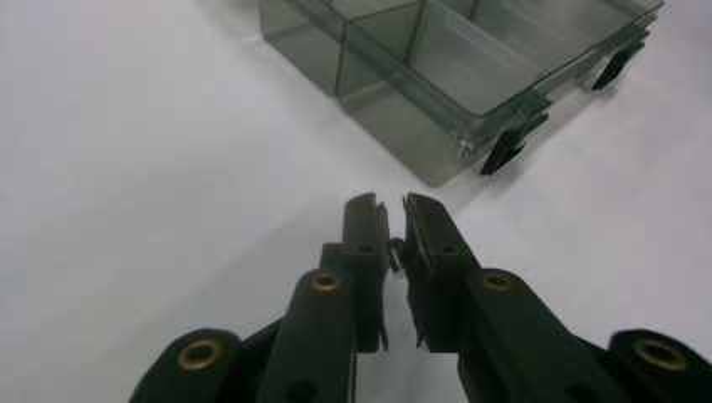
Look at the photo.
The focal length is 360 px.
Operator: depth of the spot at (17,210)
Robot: Close to 113 millimetres.
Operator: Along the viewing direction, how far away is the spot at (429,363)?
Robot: Looks like 108 millimetres.
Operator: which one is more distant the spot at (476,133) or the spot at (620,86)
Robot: The spot at (620,86) is more distant.
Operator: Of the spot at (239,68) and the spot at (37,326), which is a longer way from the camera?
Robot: the spot at (239,68)
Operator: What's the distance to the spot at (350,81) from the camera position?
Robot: I'd estimate 150 millimetres.
